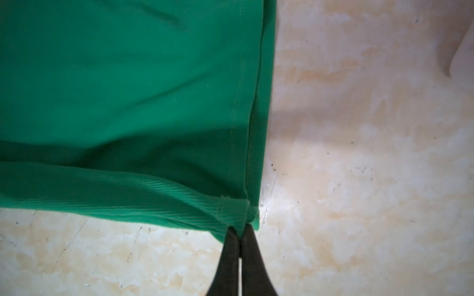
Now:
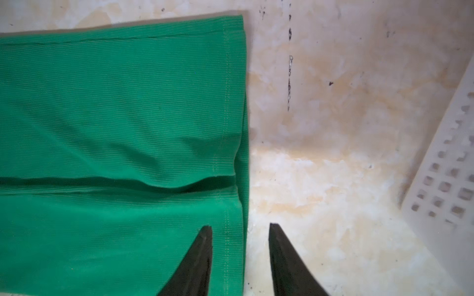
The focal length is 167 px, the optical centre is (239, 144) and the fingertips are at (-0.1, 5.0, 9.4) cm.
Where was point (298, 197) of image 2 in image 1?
[331, 62]
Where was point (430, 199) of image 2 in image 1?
out of view
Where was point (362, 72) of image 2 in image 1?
out of view
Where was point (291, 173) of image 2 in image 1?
[325, 31]
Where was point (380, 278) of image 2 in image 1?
[415, 159]
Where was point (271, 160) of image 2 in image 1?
[304, 16]
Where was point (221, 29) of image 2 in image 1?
out of view
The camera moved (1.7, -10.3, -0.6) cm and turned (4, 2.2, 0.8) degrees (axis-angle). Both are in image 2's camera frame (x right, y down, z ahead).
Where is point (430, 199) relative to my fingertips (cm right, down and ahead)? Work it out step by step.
In image 1: out of view, so can't triangulate
Depth: about 12.0 cm
Right of the camera: about 13.8 cm
Down from the camera: about 3.7 cm
From the fingertips = (right, down, depth) - fingertips = (13.8, 3.7, 12.0) - (-0.1, 5.0, 9.4) = (13.9, -1.3, 2.6) cm
Would the fingertips close on that exact spot? no
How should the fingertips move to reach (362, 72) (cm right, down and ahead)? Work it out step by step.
In image 1: out of view, so can't triangulate
Depth: about 13.8 cm
Right of the camera: about 10.2 cm
Down from the camera: about -5.7 cm
From the fingertips = (right, down, depth) - fingertips = (10.2, -5.7, 13.8) - (-0.1, 5.0, 9.4) = (10.3, -10.7, 4.4) cm
Would the fingertips close on that exact spot? no
